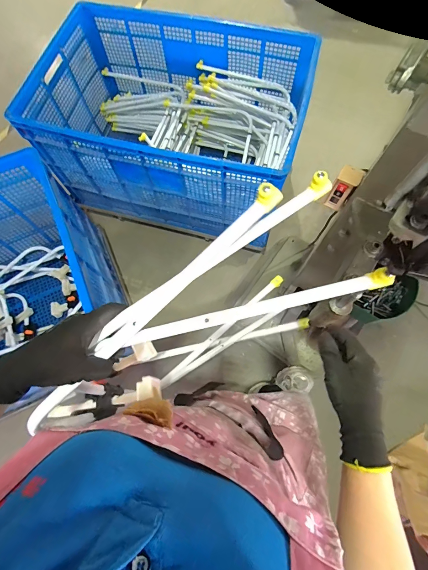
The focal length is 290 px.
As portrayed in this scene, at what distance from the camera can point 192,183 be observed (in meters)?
1.113

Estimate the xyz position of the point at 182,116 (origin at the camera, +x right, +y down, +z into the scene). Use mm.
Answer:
(-156, -839, 1445)

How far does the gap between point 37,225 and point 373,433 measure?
1.416m

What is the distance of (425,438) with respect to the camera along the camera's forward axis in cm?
132.0

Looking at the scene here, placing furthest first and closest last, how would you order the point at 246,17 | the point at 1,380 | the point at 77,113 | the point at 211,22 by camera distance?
the point at 246,17 → the point at 77,113 → the point at 211,22 → the point at 1,380

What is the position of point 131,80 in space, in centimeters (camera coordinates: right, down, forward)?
(-42.6, -106.3, 150.2)

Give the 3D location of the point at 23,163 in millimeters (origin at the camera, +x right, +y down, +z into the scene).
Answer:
(-648, -417, 991)

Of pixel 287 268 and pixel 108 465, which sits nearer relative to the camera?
pixel 108 465

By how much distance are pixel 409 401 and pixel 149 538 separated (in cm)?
170.9

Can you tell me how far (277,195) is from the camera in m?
0.344

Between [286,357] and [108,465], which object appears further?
[286,357]

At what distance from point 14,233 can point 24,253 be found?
0.143 m

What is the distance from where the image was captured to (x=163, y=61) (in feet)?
4.555

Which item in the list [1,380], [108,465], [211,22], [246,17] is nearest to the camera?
[108,465]

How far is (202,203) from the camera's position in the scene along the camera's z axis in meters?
1.214

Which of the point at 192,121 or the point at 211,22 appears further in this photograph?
the point at 192,121

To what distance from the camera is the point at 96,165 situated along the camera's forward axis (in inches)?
46.43

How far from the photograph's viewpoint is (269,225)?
0.385m

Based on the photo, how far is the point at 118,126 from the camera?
1.672 meters

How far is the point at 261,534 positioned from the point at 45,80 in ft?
4.990

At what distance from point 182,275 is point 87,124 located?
1535 millimetres

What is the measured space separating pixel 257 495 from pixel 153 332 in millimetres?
218

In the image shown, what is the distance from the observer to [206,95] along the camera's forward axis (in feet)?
4.516
